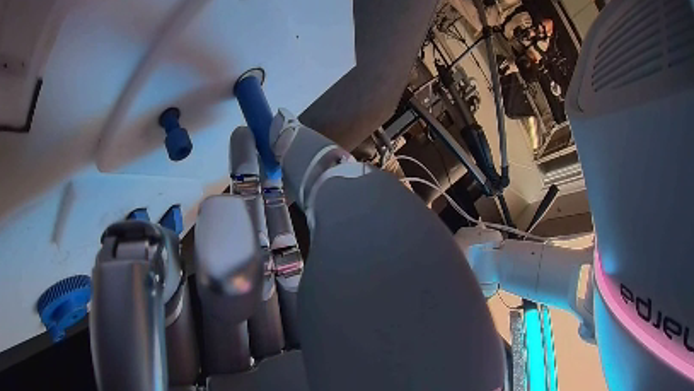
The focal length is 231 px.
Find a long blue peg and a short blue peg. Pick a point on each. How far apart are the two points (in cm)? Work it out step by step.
Long blue peg: at (256, 121), depth ~ 12.6 cm
Short blue peg: at (174, 133), depth ~ 9.9 cm
Offset across the image ~ 3.8 cm
Depth offset = 12.6 - 9.9 = 2.7 cm
Straight-line distance = sqrt(offset across the image**2 + depth offset**2) = sqrt(3.8**2 + 2.7**2) = 4.7 cm
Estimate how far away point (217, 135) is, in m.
0.15
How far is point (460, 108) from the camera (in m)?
0.61
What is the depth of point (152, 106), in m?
0.09
